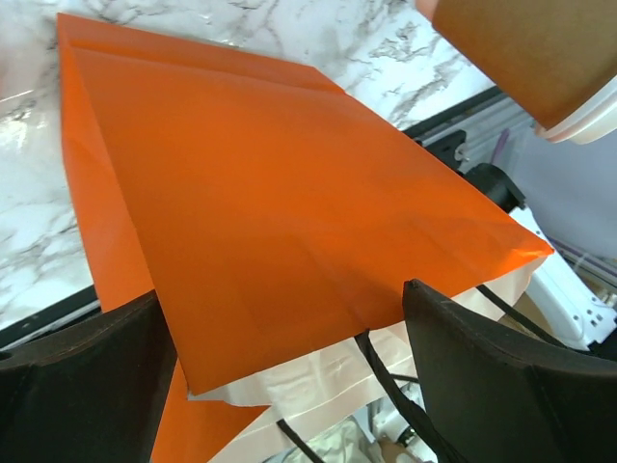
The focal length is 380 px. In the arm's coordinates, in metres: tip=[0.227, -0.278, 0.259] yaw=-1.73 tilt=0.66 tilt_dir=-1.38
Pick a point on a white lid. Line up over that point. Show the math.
White lid: pixel (592, 121)
Spot straight below the gripper: (294, 283)
Offset right in the image ≈ 0.116 m
Offset up in the image ≈ 0.051 m
Image right, in the arm's axes = (cos(yaw), sin(yaw)) = (cos(-1.73), sin(-1.73)) = (-0.159, -0.987)
Image up, in the arm's axes = (-sin(yaw), cos(yaw)) = (0.987, -0.159)
Move = offset right × image right + offset up × image up = 0.116 × (-0.159, -0.987) + 0.051 × (0.987, -0.159) = (0.032, -0.123) m
Target = tip + move = (0.227, -0.278) + (0.032, -0.123) = (0.259, -0.401) m
Distance to move = √(0.032² + (-0.123)²) = 0.127 m
Already lined up (within 0.02 m)? 0.127 ≥ 0.02, so no
